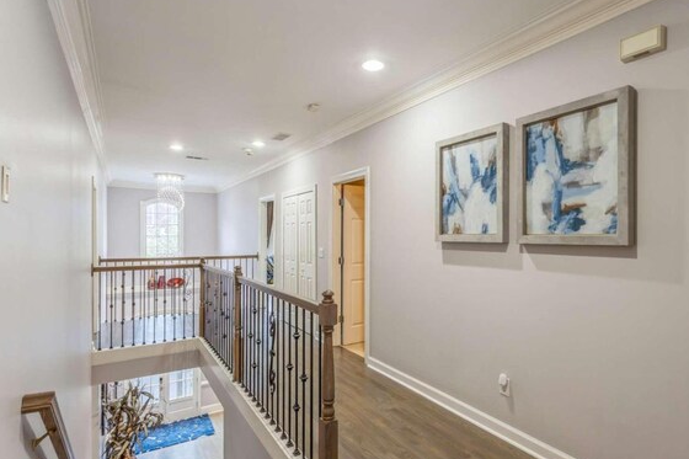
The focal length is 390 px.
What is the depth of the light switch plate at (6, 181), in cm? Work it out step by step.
Opposite edges: (5, 164), (5, 203)
True size ~ 12.9 cm
Apparent size = 203 - 164 = 39 px
Distance = focal length * true size / apparent size = 390 * 12.9 / 39 = 129.0 cm
